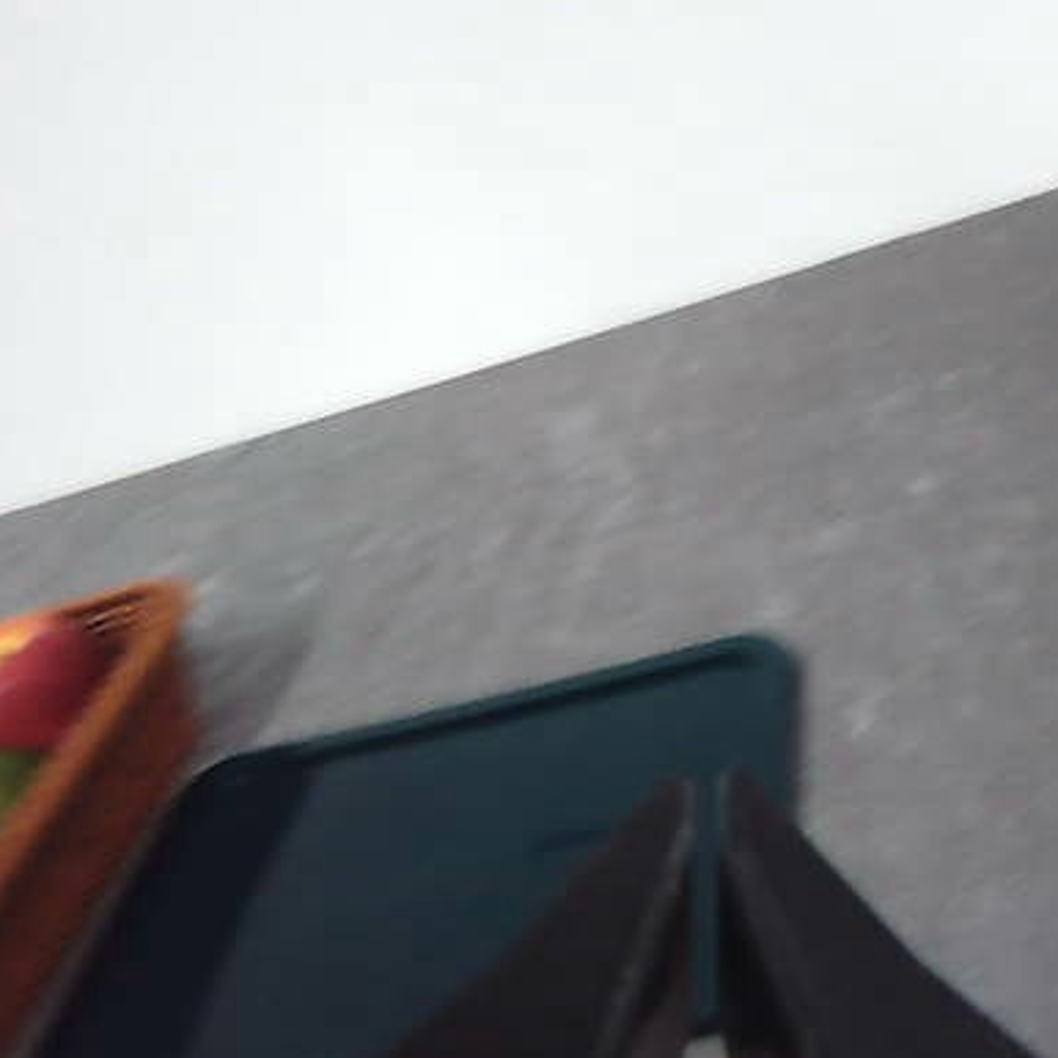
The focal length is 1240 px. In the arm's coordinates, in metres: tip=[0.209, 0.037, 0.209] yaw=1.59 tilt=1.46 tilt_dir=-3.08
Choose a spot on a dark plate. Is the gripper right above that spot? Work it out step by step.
Dark plate: pixel (430, 880)
Spot straight below the gripper: below the picture
Offset right in the picture ≈ -0.174 m
Offset up in the picture ≈ 0.222 m
Picture right, in the arm's axes = (cos(yaw), sin(yaw)) = (cos(1.59), sin(1.59)) = (-0.019, 1.000)
Picture up, in the arm's axes = (-sin(yaw), cos(yaw)) = (-1.000, -0.019)
Move = offset right · picture right + offset up · picture up = -0.174 · (-0.019, 1.000) + 0.222 · (-1.000, -0.019) = (-0.219, -0.178) m
New position = tip + move = (0.209, 0.037) + (-0.219, -0.178) = (-0.010, -0.141) m
Distance to move = √((-0.219)² + (-0.178)²) = 0.282 m
Lined up (within 0.02 m)? 0.282 ≥ 0.02, so no
